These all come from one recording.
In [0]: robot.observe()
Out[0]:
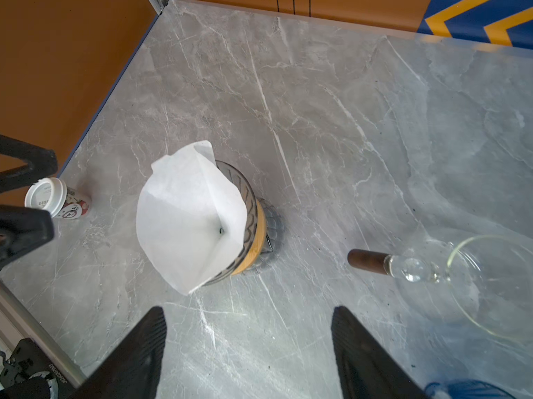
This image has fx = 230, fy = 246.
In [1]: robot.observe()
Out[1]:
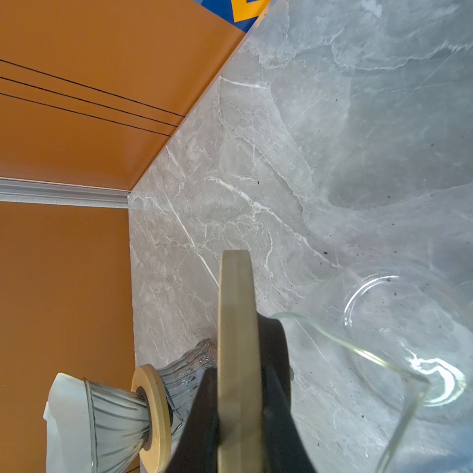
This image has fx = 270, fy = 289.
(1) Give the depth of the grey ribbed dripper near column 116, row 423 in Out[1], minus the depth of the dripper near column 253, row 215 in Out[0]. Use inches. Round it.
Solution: 2 inches.
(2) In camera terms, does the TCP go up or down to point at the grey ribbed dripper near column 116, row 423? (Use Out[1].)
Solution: Down.
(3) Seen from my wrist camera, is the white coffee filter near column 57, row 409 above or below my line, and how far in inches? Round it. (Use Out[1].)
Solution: Down by 6 inches.
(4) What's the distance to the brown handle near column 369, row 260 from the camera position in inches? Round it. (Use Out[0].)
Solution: ~10 inches.
